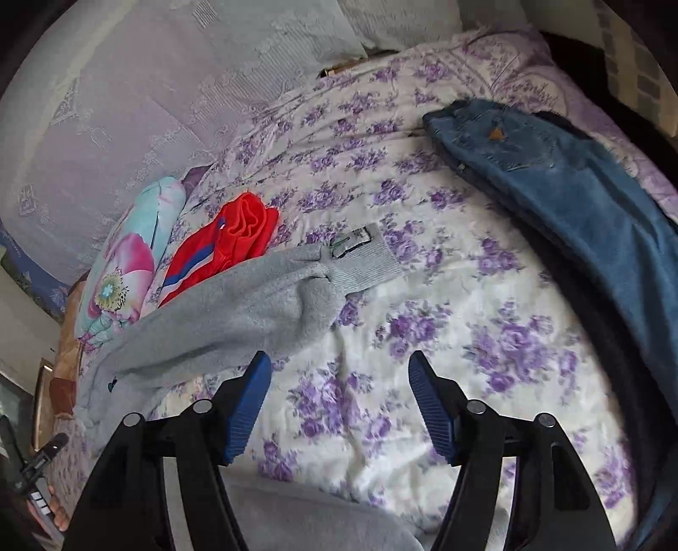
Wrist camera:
The Euclidean distance from the spot at column 293, row 78 to the grey cuff at column 360, row 263 measures 457 millimetres.
Looking through the camera, the spot at column 212, row 311 is about 256 millimetres away.
Judging by eye, the grey cuff at column 360, row 263 is 234 millimetres from the camera.
The distance of the spot at column 460, row 168 from the spot at column 439, row 79 is about 232 millimetres.
When the spot at column 460, row 168 and the spot at column 293, row 78 are compared by distance to the camera, the closer is the spot at column 460, row 168.
As for the spot at column 439, row 100 and the spot at column 323, row 73, the farther away is the spot at column 323, row 73.
Of the spot at column 439, row 79 and the spot at column 211, row 196, the more distant from the viewpoint is the spot at column 211, row 196.
